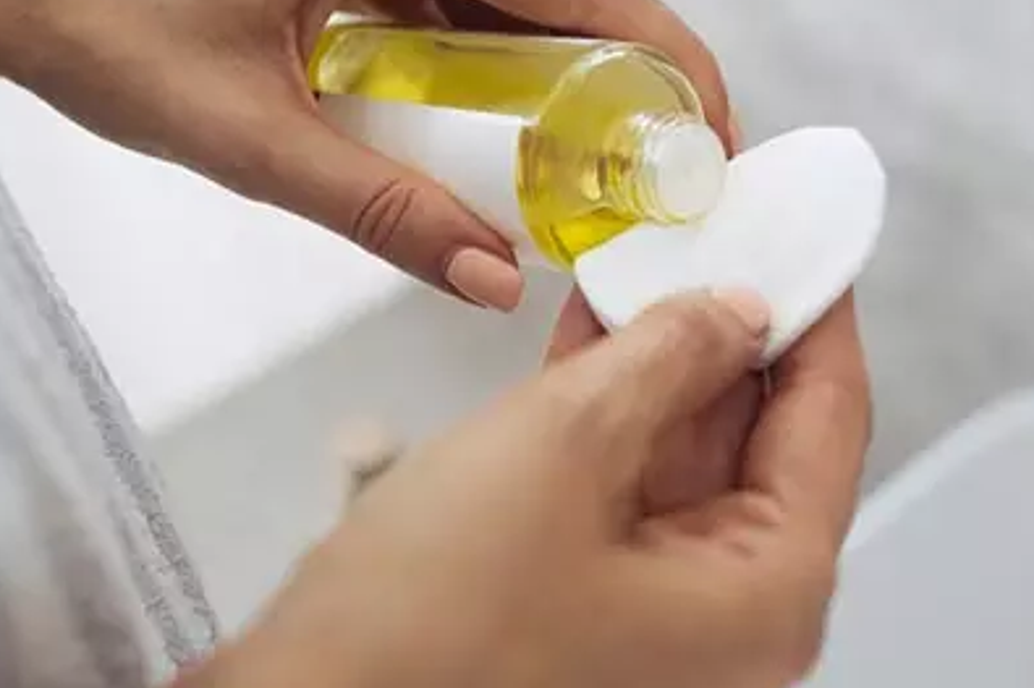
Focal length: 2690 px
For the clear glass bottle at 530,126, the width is 40 millimeters.
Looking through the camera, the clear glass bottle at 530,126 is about 529 millimeters away.
